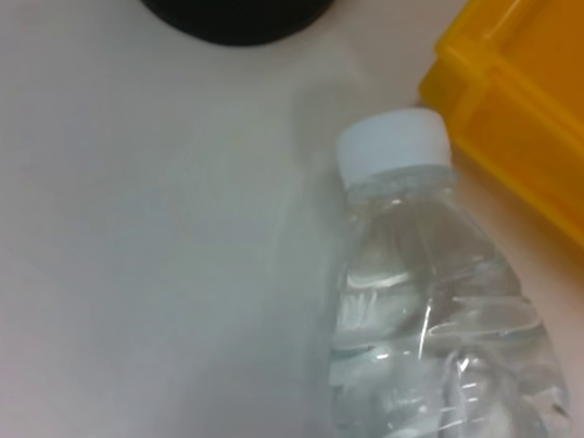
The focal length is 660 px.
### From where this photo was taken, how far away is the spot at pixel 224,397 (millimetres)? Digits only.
194

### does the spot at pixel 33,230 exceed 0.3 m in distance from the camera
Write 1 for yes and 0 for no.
0

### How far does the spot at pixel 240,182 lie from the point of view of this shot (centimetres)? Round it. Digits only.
21

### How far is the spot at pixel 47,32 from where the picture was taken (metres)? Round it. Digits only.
0.22

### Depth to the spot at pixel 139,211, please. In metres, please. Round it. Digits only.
0.20

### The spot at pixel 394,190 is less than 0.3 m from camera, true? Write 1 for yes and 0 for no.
1

